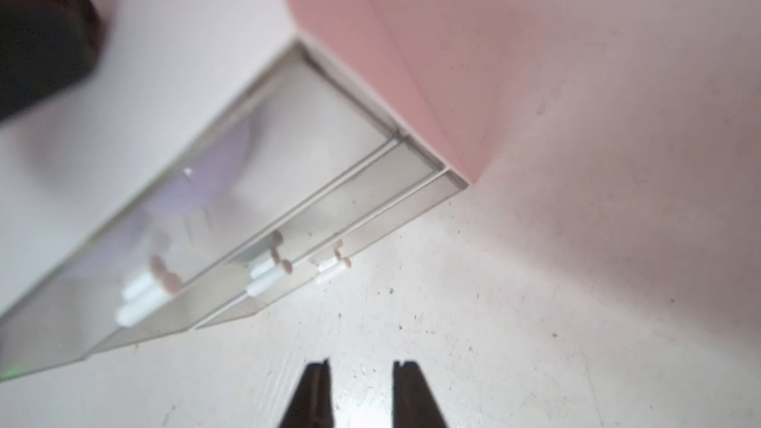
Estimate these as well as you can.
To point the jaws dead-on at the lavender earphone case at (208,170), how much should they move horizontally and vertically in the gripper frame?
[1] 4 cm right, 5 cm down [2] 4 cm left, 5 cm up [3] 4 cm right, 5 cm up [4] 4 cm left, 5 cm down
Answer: [2] 4 cm left, 5 cm up
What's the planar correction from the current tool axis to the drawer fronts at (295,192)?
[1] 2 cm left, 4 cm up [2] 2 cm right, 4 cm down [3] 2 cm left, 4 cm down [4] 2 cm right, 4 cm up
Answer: [1] 2 cm left, 4 cm up
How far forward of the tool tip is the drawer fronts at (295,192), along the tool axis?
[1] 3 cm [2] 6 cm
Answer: [1] 3 cm
